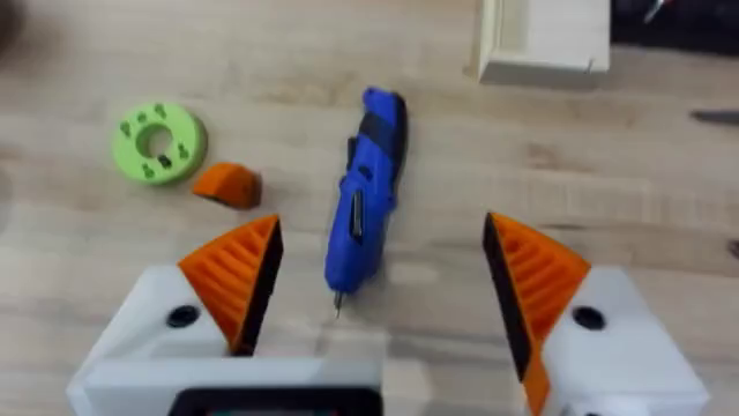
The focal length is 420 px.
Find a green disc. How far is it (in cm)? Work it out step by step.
Position in the image: (155, 169)
Edges: (113, 143), (206, 143)
Apparent size = 206 - 113 = 93 px
Real size ≈ 9.1 cm
Distance from the camera = focal length × real size / apparent size = 420 × 9.1 / 93 = 41.1 cm
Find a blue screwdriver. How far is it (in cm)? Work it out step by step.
Position in the image: (367, 185)
Edges: (348, 293), (387, 91)
Apparent size = √((387 - 348)² + (293 - 91)²) = 206 px
Real size ≈ 19.5 cm
Distance from the camera = focal length × real size / apparent size = 420 × 19.5 / 206 = 39.8 cm
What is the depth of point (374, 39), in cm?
46.0
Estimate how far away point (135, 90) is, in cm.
45.5
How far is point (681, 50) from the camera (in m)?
0.440
